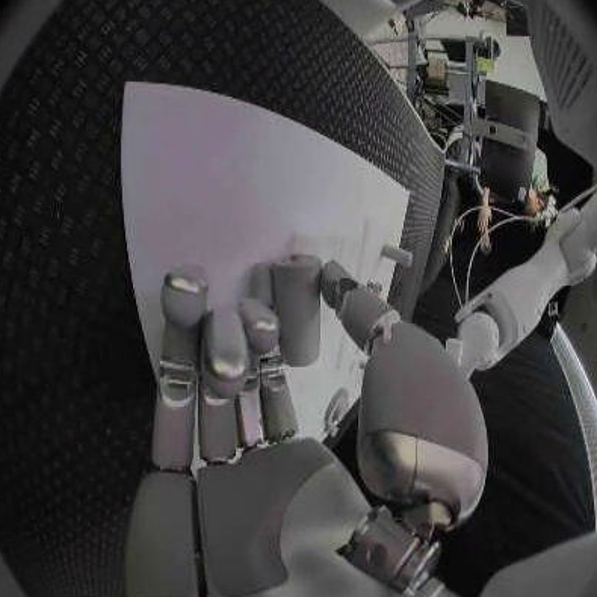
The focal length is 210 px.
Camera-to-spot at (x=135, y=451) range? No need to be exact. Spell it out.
Nine centimetres
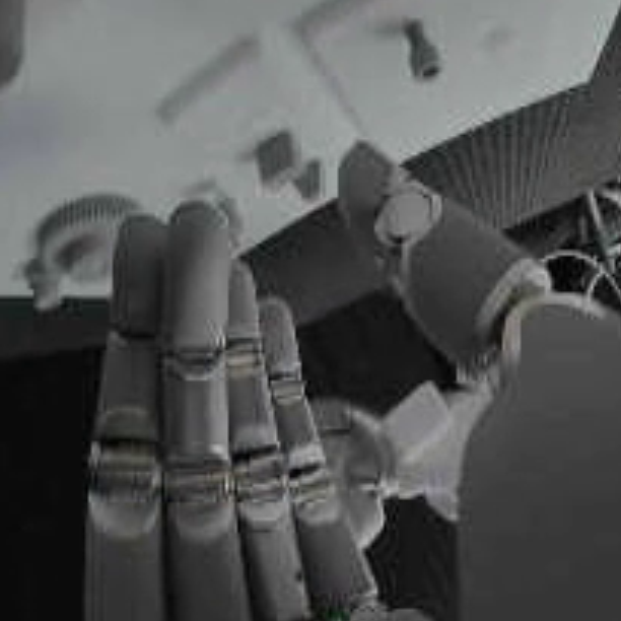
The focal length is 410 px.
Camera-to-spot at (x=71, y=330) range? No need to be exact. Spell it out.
Thirty-five centimetres
